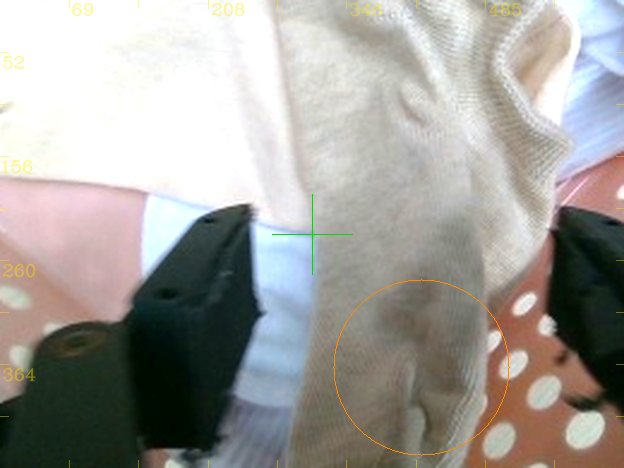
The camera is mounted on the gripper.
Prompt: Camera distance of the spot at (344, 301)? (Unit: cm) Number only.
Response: 12.8

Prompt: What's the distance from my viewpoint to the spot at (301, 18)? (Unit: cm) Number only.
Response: 13.1

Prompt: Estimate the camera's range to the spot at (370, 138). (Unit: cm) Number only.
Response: 13.0

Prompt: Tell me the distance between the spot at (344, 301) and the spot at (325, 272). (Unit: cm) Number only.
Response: 1.2

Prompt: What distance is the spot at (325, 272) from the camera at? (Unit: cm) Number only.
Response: 13.7

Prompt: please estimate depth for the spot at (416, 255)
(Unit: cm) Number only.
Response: 12.0

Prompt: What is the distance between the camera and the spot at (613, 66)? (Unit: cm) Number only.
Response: 13.2

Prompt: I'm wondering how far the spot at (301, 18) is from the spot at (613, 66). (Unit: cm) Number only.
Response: 8.4

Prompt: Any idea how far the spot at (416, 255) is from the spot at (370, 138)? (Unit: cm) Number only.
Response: 3.2

